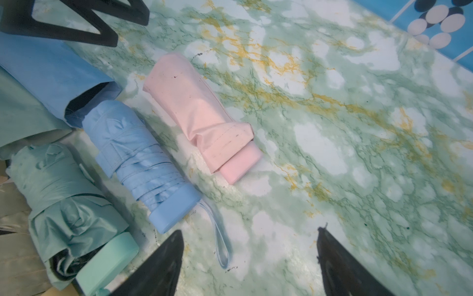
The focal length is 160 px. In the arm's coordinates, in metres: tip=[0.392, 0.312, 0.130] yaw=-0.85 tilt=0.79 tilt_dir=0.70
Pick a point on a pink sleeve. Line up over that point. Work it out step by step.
Pink sleeve: at (176, 85)
Where the gripper would land: (244, 220)
Offset right in the image ~ -0.086 m
Offset up in the image ~ 0.145 m
Image right, in the arm's axes = (cos(yaw), sin(yaw)) = (cos(-0.85), sin(-0.85)) = (0.660, -0.751)
Image up, in the arm's axes = (-sin(yaw), cos(yaw)) = (0.751, 0.660)
Move = offset right * image right + offset up * image up = -0.086 * (0.660, -0.751) + 0.145 * (0.751, 0.660) = (0.052, 0.160) m
Goal = tip + move = (0.392, 0.312) + (0.052, 0.160) = (0.444, 0.472) m
Length of the move = sqrt(0.052**2 + 0.160**2) = 0.168 m
Already lined up (within 0.02 m)? 0.168 >= 0.02, so no
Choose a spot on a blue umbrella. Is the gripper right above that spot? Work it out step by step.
Blue umbrella: at (132, 155)
Where the gripper would land: (244, 220)
Offset right in the image ~ -0.127 m
Offset up in the image ~ 0.064 m
Image right, in the arm's axes = (cos(yaw), sin(yaw)) = (cos(-0.85), sin(-0.85)) = (0.660, -0.751)
Image up, in the arm's axes = (-sin(yaw), cos(yaw)) = (0.751, 0.660)
Move = offset right * image right + offset up * image up = -0.127 * (0.660, -0.751) + 0.064 * (0.751, 0.660) = (-0.036, 0.138) m
Goal = tip + move = (0.392, 0.312) + (-0.036, 0.138) = (0.356, 0.450) m
Length of the move = sqrt((-0.036)**2 + 0.138**2) = 0.143 m
Lined up (within 0.02 m)? 0.143 >= 0.02, so no
